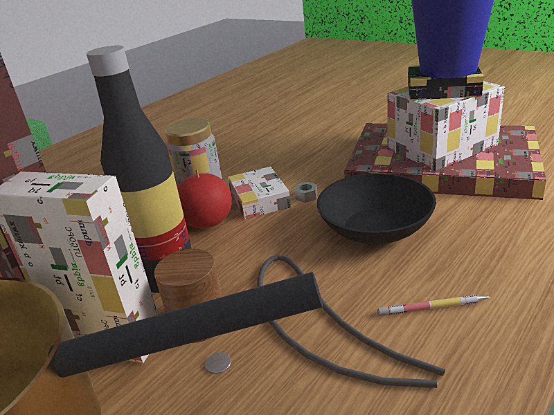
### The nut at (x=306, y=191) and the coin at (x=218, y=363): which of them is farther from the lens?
The nut

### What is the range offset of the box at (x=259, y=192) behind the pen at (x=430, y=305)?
~171 mm

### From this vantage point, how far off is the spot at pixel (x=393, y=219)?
~564 mm

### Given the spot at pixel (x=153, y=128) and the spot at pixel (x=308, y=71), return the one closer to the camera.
The spot at pixel (x=153, y=128)

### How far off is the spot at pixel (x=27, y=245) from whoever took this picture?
~389 mm

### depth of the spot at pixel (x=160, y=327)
~307 mm

